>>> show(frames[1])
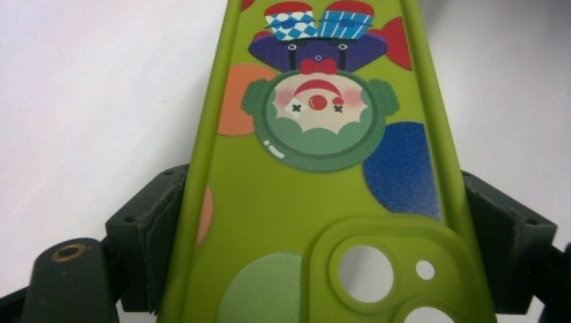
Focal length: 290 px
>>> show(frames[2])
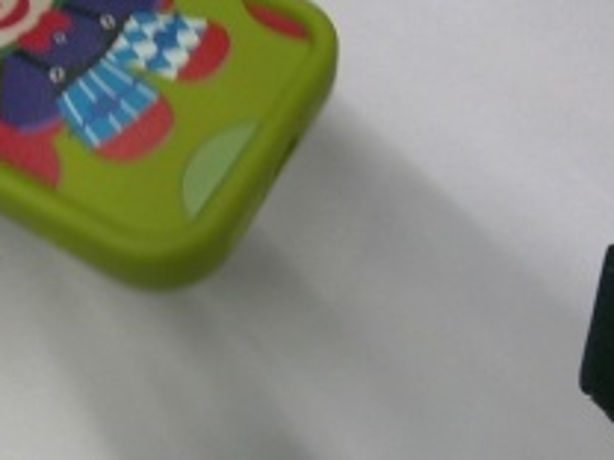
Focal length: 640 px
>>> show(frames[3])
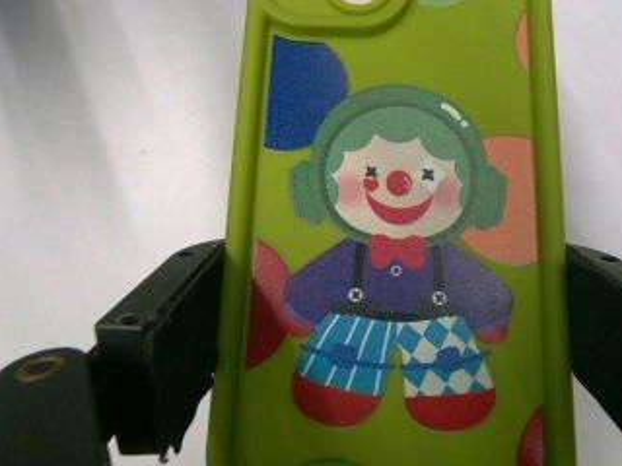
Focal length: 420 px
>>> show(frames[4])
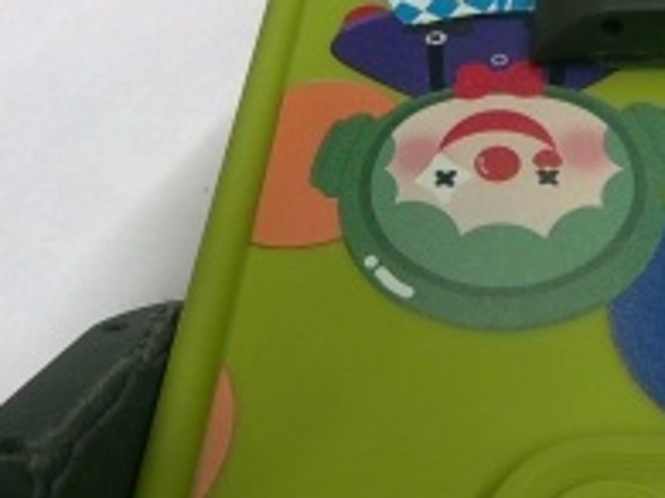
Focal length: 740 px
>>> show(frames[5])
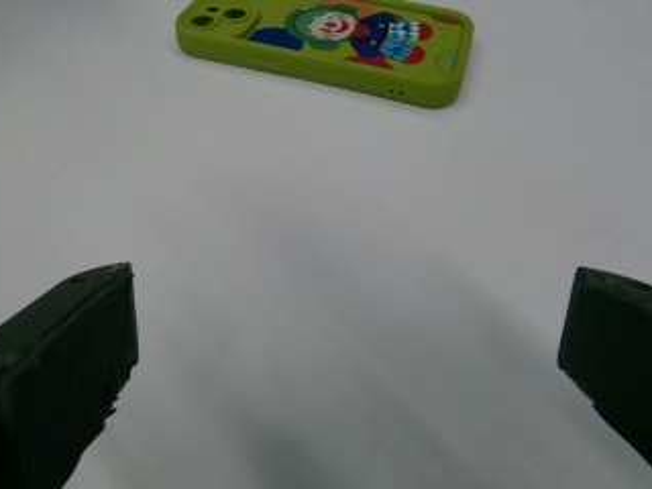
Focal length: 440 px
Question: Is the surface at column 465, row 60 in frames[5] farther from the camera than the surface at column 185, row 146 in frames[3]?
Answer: yes

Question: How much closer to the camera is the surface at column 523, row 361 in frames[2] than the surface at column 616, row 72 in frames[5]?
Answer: 6.5 centimeters

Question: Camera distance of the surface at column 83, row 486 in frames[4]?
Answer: 6.5 centimeters

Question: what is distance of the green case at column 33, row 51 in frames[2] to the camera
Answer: 12.4 centimeters

